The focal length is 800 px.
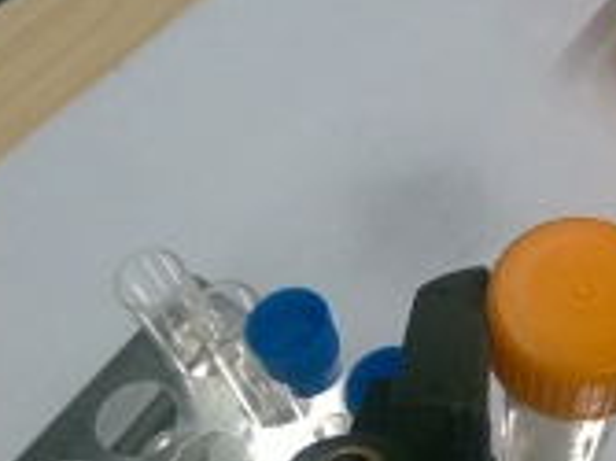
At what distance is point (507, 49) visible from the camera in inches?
14.16

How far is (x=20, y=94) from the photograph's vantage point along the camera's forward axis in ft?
1.338

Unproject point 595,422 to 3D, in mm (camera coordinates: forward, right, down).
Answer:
(89, 34, 23)

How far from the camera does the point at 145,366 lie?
21.0 centimetres

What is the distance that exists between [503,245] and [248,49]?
151mm

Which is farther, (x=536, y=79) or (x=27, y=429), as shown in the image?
(x=536, y=79)

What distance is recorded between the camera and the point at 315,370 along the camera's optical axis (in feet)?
0.506

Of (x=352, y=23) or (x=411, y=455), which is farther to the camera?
(x=352, y=23)

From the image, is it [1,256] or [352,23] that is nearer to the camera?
[1,256]

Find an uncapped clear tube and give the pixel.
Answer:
[167, 300]

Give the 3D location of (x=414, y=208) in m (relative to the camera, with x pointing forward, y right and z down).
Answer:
(0.317, 0.043, -0.009)

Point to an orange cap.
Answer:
[580, 315]

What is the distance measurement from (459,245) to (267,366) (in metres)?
0.164

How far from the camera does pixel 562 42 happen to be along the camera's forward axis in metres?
0.359

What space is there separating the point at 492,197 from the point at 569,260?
23.1 centimetres

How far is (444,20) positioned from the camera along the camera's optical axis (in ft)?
1.232

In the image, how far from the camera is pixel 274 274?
308 millimetres

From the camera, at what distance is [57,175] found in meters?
0.349
